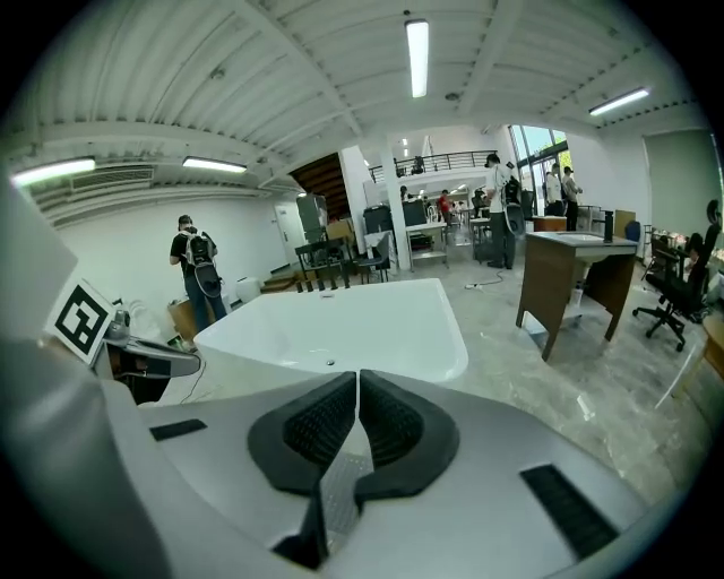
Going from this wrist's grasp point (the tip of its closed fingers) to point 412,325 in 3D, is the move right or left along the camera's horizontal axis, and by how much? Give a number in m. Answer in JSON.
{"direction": "right", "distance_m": 0.292}

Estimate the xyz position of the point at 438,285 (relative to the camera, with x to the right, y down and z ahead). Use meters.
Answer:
(0.433, 0.002, 0.883)

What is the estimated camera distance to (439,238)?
3304mm

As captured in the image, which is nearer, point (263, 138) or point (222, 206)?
point (263, 138)

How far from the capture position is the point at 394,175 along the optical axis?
2.745 m

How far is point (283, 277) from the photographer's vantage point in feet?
13.209

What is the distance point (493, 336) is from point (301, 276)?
149.30 inches

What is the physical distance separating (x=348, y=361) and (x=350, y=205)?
3.192 metres

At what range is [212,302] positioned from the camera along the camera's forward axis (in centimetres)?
210.3

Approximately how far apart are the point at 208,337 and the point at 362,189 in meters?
4.355

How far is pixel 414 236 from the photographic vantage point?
10.933ft

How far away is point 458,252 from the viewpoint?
128.86 inches

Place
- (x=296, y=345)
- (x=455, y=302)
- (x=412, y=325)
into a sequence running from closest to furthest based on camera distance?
(x=412, y=325) < (x=296, y=345) < (x=455, y=302)

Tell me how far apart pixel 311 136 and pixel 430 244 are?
3181mm

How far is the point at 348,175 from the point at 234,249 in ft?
9.979

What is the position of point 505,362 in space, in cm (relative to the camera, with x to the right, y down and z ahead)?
(95.3, 50.4, 85.7)

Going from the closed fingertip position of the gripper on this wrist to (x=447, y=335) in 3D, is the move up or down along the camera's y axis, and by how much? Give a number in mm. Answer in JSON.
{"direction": "down", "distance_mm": 107}

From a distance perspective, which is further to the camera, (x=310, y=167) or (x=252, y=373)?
(x=310, y=167)

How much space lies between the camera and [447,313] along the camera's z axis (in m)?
0.609

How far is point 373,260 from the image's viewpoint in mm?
2590

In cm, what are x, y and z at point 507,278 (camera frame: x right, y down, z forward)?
(205.4, -9.0, 192.8)

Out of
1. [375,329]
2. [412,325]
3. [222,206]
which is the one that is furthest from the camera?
[222,206]

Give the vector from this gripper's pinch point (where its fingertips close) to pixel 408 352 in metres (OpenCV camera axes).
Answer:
(0.292, 0.330, 0.810)

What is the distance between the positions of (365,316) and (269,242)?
14.730 ft

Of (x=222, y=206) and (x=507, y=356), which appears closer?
(x=507, y=356)

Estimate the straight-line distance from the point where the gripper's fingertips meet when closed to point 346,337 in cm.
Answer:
106.3

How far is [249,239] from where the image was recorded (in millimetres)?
3794
